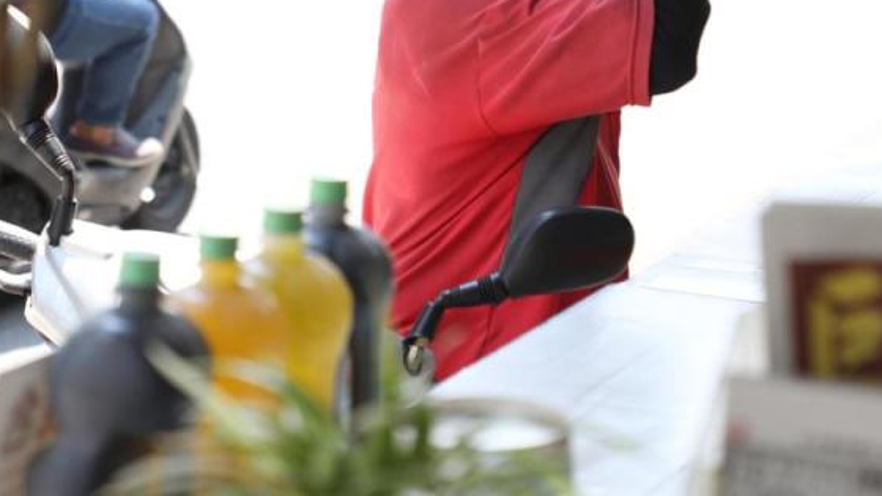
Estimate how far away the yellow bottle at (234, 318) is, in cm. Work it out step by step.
Edges: (204, 234), (271, 402)
Real size ~ 12.2 cm
Apparent size = sqrt((271 - 204)**2 + (402 - 234)**2) = 181 px
Focal length ~ 2040 px
Distance = focal length * real size / apparent size = 2040 * 12.2 / 181 = 137.5 cm
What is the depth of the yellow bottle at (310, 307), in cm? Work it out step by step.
Edges: (270, 209), (332, 407)
Real size ~ 14.6 cm
Apparent size = sqrt((332 - 270)**2 + (407 - 209)**2) = 207 px
Distance = focal length * real size / apparent size = 2040 * 14.6 / 207 = 143.9 cm
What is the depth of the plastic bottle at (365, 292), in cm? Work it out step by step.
Edges: (320, 177), (373, 404)
Real size ~ 18.2 cm
Apparent size = sqrt((373 - 320)**2 + (404 - 177)**2) = 233 px
Distance = focal length * real size / apparent size = 2040 * 18.2 / 233 = 159.3 cm
